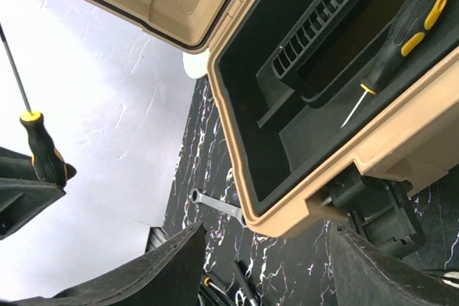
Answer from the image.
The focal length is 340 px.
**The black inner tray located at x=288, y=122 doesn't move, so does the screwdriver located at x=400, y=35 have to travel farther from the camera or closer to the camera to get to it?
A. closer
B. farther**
B.

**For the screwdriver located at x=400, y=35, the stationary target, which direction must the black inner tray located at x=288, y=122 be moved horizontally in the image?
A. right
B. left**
A.

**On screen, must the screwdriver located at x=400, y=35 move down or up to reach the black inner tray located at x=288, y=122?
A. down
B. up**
A.

